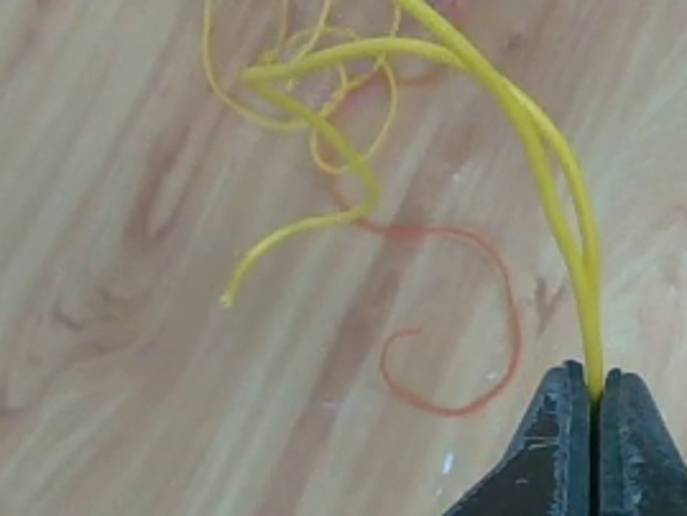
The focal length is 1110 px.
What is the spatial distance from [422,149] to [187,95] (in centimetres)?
9.8

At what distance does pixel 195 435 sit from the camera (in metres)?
0.451

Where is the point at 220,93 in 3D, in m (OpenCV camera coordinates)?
(-0.047, -0.067, 0.474)

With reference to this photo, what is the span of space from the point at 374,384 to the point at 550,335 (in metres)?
0.072

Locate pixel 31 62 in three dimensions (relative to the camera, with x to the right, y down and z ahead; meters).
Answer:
(-0.122, -0.079, 0.488)

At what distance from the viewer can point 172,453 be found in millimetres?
451

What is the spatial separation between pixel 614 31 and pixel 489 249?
0.109m

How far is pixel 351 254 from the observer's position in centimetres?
45.7

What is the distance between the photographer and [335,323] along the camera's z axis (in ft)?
1.484

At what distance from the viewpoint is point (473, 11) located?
47.0 centimetres

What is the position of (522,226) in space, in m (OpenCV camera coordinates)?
(0.074, -0.013, 0.450)

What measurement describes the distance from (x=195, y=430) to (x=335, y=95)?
0.473ft

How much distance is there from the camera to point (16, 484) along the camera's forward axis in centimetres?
45.6

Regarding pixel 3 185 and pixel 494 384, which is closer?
pixel 494 384

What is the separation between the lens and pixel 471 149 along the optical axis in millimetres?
459

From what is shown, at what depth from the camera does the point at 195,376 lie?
1.494 feet

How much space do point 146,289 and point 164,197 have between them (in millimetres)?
38

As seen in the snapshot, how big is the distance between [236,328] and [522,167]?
0.131m

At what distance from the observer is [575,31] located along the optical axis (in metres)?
0.462

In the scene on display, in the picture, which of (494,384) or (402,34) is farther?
(402,34)
